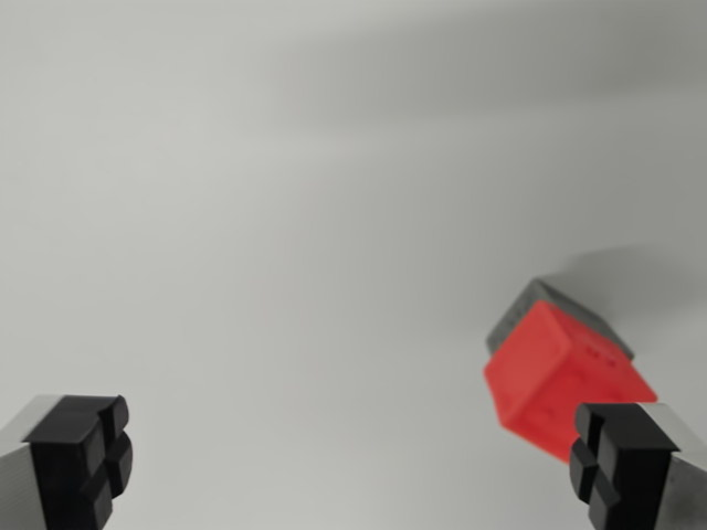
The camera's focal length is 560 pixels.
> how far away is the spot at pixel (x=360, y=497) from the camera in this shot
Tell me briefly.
Looks like 431 mm.
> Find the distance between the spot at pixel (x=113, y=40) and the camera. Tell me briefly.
324 mm, roughly.
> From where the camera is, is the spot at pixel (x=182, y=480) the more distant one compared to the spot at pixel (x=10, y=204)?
Yes
